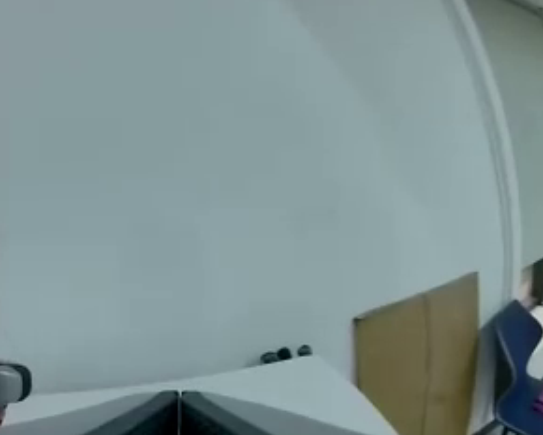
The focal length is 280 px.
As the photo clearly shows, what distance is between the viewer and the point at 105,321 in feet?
2.095

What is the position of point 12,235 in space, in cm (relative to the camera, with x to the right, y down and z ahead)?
(-69.3, 2.7, 55.8)

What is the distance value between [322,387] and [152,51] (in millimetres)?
917

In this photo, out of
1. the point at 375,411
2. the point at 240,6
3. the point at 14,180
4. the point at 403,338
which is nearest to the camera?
the point at 375,411

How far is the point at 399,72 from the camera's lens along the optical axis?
973 mm

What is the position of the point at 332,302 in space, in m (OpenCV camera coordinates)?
(0.191, 0.252, 0.859)

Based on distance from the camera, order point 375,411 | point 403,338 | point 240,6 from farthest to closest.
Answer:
point 403,338
point 240,6
point 375,411

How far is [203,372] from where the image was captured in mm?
725

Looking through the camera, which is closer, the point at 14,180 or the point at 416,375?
the point at 14,180

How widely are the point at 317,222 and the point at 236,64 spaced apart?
0.499m

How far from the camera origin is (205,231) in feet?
2.412

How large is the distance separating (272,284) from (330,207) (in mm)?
279

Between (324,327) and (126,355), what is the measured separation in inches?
23.62

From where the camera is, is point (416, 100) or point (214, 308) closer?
point (214, 308)

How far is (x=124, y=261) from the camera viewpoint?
66.2 centimetres

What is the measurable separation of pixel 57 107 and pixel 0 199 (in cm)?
30.5

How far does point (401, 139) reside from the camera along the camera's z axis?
3.142ft

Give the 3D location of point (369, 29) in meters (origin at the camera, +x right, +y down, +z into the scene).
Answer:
(0.368, -0.646, 0.943)

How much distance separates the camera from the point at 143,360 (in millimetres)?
669

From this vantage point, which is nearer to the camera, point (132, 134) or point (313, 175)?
point (132, 134)

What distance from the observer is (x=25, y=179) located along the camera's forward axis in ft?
1.885

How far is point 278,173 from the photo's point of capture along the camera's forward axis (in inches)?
31.74

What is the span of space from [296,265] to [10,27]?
1138mm
